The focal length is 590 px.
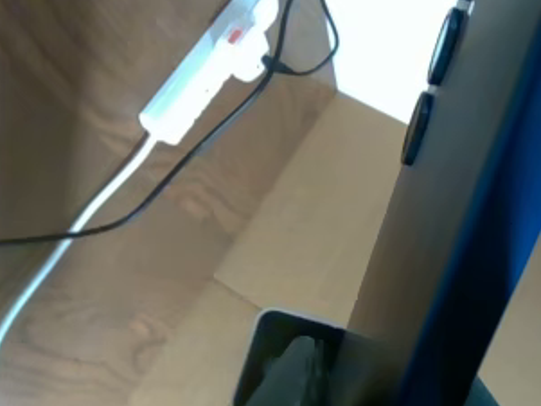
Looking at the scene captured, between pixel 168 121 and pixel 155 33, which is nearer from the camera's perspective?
pixel 155 33

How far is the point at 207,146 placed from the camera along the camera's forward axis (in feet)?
2.55

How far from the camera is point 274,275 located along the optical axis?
40.55 inches

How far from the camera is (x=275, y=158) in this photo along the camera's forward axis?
101.0cm

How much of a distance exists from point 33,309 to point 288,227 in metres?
0.48

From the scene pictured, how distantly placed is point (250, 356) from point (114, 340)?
2.232 ft

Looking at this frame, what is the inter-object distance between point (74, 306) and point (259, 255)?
1.270ft

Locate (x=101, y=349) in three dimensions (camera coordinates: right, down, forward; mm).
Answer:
(-221, 195, 840)

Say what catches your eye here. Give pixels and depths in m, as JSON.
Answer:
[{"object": "white socket", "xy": [205, 63], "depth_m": 0.621}]

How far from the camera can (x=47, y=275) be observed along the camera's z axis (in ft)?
2.09

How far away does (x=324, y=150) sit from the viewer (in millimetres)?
1064

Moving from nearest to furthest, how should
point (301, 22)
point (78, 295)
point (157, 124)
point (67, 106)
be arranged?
point (67, 106) → point (157, 124) → point (78, 295) → point (301, 22)

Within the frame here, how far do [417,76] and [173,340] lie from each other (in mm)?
601

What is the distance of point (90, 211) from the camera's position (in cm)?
63.3

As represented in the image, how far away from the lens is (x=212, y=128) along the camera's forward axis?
0.76 m

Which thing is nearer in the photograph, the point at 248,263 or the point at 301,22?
the point at 301,22

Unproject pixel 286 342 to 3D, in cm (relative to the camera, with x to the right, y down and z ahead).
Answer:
(0.7, 5.2, 22.5)

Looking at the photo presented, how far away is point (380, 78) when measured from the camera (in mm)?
950
